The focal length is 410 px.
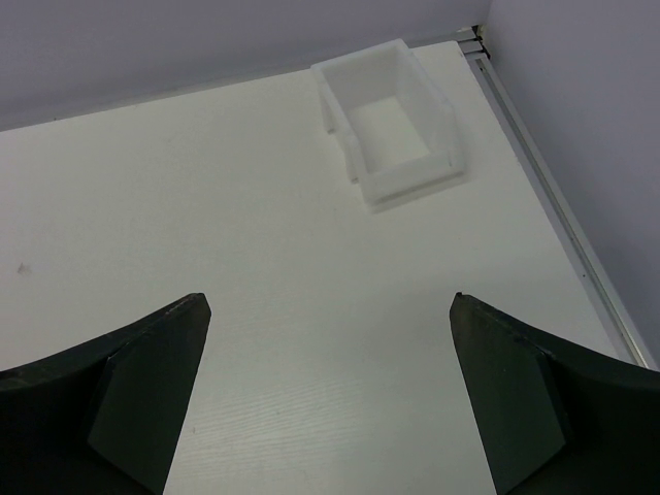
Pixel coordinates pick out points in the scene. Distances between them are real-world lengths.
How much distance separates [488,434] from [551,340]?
36 mm

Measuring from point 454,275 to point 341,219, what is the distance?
139 millimetres

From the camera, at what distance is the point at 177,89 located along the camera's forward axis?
63.0 centimetres

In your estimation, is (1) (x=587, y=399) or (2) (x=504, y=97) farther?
(2) (x=504, y=97)

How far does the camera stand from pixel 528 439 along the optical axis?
0.295 feet

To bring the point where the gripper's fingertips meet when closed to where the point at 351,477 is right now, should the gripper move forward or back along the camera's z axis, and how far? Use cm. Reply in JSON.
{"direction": "forward", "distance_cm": 19.5}

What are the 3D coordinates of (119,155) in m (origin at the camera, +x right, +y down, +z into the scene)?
(-0.289, -0.126, 0.562)

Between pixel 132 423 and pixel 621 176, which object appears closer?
pixel 132 423

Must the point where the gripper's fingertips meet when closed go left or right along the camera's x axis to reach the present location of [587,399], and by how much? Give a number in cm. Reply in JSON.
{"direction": "right", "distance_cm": 4.5}

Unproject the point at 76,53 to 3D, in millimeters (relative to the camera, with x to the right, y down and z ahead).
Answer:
(-356, -275, 573)

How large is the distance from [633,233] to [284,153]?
398 millimetres

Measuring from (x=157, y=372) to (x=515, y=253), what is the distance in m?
0.402

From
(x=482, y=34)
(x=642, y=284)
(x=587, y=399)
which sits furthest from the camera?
(x=482, y=34)

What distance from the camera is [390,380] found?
0.379m

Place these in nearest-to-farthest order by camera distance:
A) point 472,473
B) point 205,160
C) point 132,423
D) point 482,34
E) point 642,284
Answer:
point 132,423 < point 472,473 < point 642,284 < point 205,160 < point 482,34

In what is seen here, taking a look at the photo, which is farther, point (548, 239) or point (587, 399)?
point (548, 239)

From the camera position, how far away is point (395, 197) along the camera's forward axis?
47.7 centimetres

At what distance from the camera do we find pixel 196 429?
37.7cm

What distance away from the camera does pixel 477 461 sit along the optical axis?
0.339m

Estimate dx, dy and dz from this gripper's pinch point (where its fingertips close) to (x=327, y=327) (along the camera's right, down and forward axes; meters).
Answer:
(0.001, 0.061, 0.261)

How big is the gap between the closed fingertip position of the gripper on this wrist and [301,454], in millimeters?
265

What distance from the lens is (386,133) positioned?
0.525 m

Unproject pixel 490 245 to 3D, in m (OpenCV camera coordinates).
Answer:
(0.175, 0.000, 0.433)

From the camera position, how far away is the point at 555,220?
1.467 feet

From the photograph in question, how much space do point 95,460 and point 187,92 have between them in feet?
2.080

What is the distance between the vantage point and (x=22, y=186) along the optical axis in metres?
0.556

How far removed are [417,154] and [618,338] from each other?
0.944 feet
